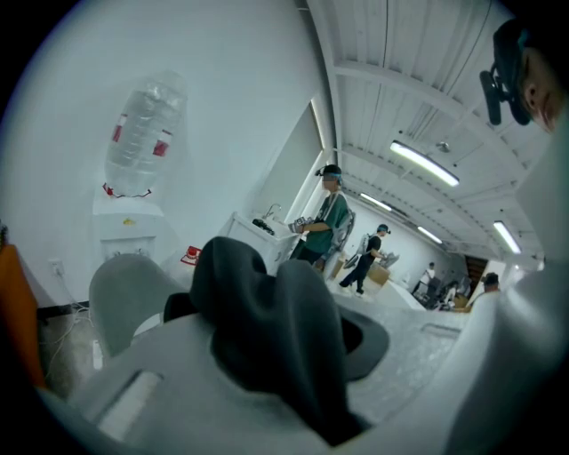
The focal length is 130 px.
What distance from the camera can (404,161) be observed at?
2.076 meters

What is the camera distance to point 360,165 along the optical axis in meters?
3.344

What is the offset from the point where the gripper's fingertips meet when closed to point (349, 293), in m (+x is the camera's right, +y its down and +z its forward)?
(1.390, 1.487, 2.661)

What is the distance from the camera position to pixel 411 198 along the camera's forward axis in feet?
10.561

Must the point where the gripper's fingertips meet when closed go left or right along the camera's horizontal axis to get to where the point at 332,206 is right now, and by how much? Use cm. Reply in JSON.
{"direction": "right", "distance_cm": 42.1}

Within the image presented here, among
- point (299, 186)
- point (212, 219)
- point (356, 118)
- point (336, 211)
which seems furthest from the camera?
point (299, 186)

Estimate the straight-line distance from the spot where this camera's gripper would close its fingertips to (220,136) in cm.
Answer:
104.9

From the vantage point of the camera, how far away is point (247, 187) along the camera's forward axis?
126.9 centimetres

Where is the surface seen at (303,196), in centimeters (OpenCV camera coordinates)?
(35.0, -74.9, 322.3)

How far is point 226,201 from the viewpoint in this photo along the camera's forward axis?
1.117m

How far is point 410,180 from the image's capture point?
2.260m

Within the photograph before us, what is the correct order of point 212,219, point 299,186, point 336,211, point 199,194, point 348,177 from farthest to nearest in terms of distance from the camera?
point 348,177, point 299,186, point 336,211, point 212,219, point 199,194

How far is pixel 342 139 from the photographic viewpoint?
8.565 feet

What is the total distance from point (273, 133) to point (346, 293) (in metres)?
3.215

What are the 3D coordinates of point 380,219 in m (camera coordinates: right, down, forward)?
(3.540, -0.287, 4.608)

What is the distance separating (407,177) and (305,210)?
2739 mm

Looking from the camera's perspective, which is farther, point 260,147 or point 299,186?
point 299,186

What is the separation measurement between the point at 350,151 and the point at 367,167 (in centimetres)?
93.0

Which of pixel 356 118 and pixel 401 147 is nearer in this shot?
pixel 401 147

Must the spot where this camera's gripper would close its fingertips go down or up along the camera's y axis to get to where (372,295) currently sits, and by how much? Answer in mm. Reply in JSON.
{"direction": "down", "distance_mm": 1910}

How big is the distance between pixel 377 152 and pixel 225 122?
300.4 cm

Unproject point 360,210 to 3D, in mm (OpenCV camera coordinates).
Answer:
(2768, -670, 4851)

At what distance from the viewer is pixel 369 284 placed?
398.3cm

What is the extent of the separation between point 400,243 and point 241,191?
5836 millimetres

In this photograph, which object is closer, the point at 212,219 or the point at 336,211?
the point at 212,219

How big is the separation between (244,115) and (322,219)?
1.151 m

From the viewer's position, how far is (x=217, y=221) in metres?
1.134
